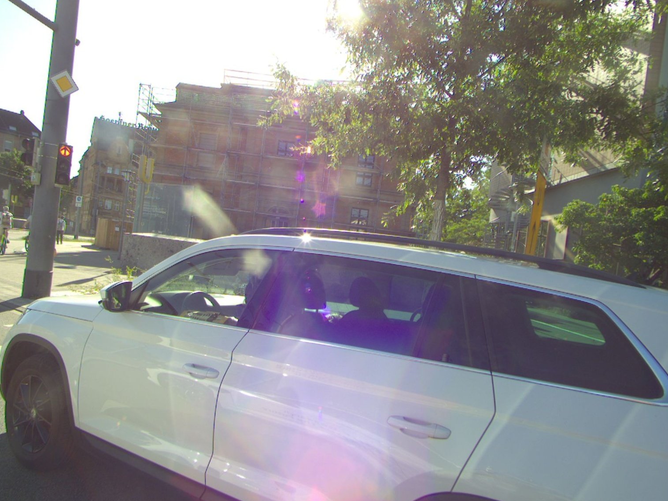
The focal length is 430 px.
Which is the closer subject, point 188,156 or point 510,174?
point 510,174

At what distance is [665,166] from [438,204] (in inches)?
76.2

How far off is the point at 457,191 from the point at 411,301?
13.9 ft

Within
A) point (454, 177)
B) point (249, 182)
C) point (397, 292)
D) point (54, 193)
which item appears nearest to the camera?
point (397, 292)

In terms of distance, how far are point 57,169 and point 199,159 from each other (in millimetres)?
25756

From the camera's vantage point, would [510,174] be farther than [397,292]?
Yes

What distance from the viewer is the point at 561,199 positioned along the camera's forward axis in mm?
28849

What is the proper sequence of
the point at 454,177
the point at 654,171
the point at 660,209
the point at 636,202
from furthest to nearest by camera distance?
the point at 636,202 > the point at 660,209 > the point at 454,177 > the point at 654,171

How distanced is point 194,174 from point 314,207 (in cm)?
958

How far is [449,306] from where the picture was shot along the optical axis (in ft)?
6.17

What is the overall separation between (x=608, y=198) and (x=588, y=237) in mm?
1840

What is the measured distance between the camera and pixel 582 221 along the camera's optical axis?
2143 centimetres

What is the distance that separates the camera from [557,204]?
2924 centimetres

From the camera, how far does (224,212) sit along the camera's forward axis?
108 feet

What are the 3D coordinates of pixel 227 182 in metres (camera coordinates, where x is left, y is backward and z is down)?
(7.93, -32.06, -4.84)

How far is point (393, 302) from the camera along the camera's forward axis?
1.82m

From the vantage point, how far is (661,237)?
18.0 m

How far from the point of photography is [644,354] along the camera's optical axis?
144cm

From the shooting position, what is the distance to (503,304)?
1.71 m

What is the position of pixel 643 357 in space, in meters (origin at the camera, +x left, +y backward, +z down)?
(-1.01, -1.49, 0.34)

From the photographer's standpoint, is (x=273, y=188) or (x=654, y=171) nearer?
(x=654, y=171)

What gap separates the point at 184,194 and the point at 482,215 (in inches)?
1834

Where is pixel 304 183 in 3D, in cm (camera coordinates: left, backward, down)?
(223, -3174, -470)
